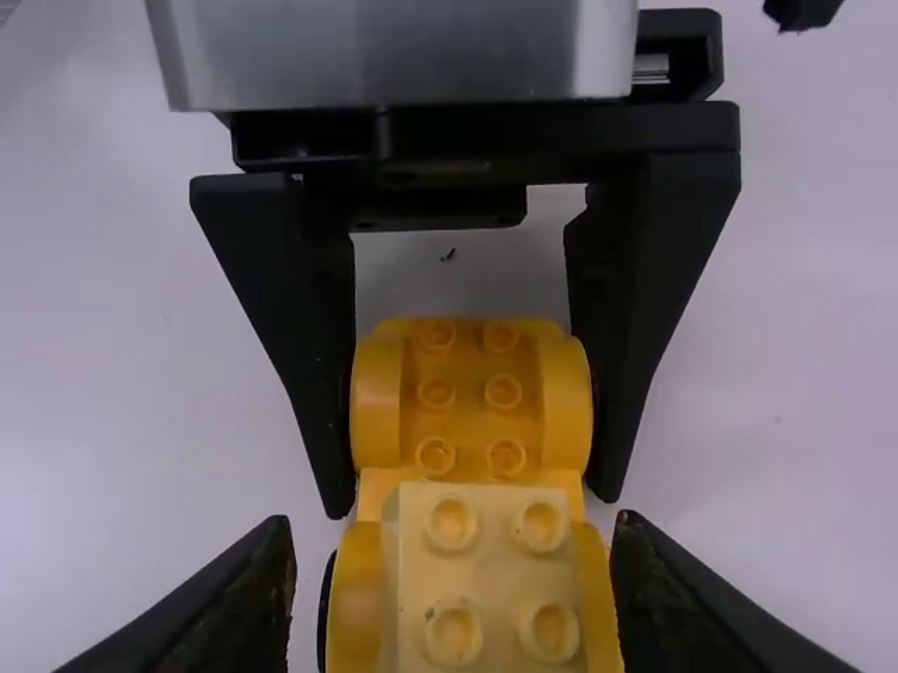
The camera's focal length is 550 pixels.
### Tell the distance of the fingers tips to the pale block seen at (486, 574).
Close to 0.3 inches.

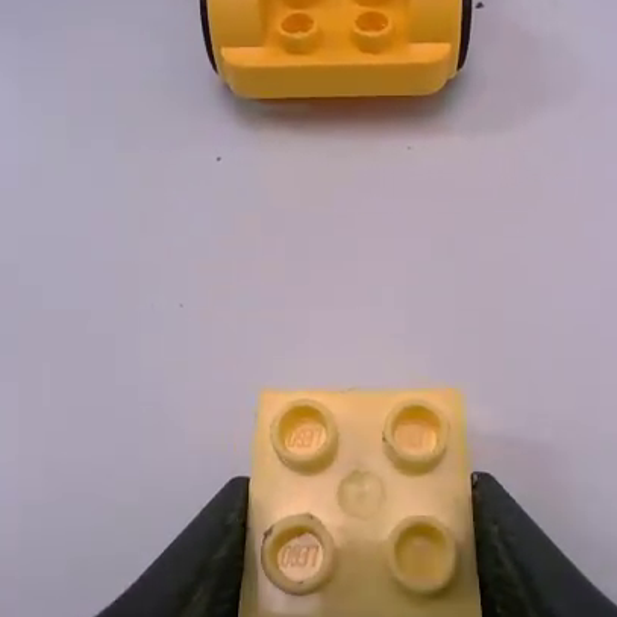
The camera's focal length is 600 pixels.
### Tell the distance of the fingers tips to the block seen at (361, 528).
Close to 0.5 inches.

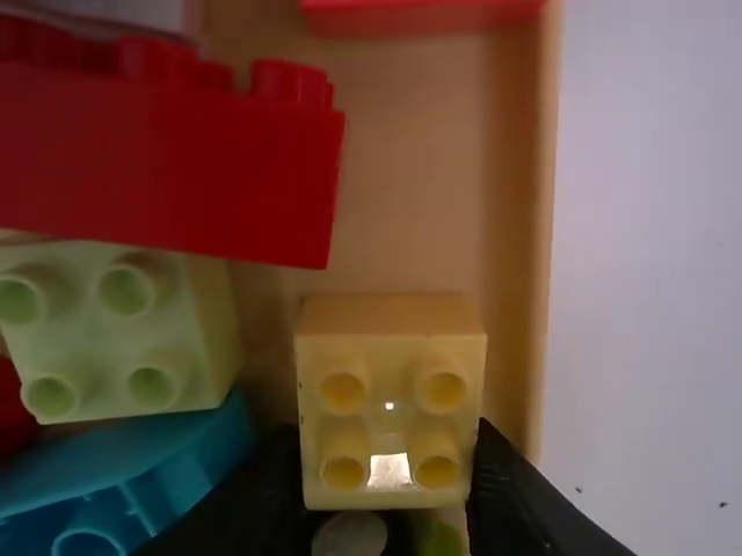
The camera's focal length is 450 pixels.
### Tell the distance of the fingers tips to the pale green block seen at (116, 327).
Close to 2.2 inches.

